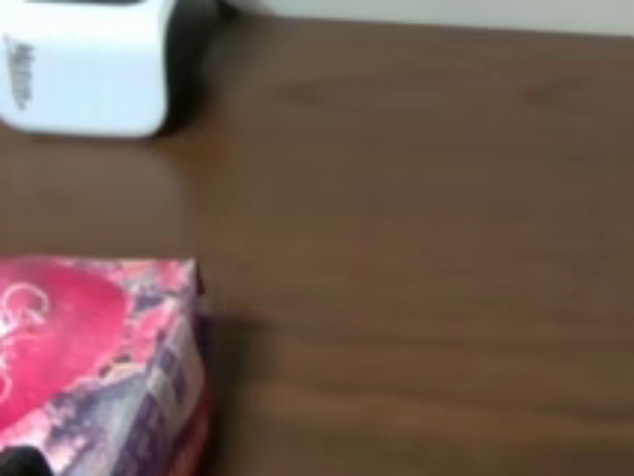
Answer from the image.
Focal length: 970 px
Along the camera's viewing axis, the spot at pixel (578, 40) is 56.7 cm out.
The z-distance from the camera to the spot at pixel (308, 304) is 38.4 cm.
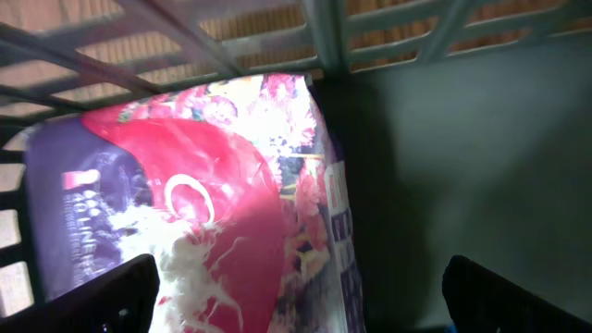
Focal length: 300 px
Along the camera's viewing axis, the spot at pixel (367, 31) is 8.6 cm out.
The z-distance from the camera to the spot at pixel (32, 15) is 6.1 cm.
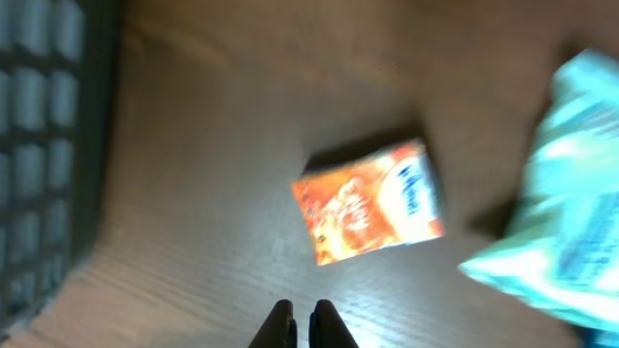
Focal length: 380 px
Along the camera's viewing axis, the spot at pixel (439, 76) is 21.1 cm out.
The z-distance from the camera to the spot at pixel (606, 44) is 19.4 cm.
